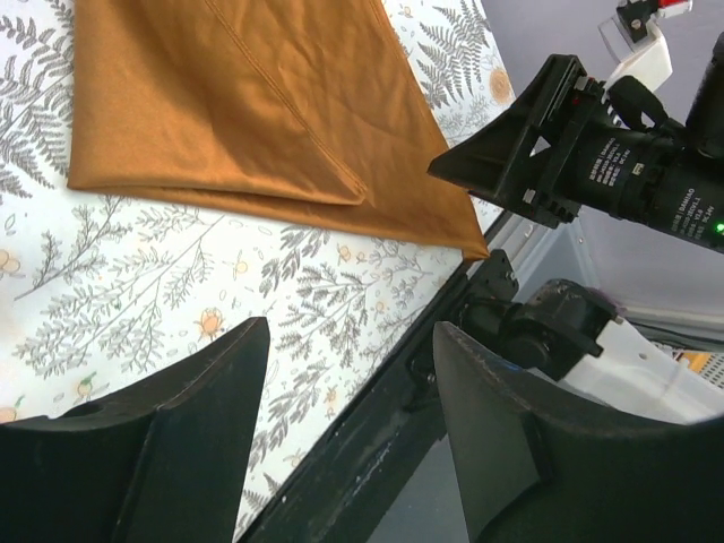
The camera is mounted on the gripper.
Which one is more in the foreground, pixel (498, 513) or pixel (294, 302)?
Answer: Pixel (498, 513)
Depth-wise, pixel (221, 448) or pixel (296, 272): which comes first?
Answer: Pixel (221, 448)
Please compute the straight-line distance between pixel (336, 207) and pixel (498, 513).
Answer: 0.324 meters
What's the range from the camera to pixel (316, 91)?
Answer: 0.373 meters
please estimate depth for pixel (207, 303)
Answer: 0.330 meters
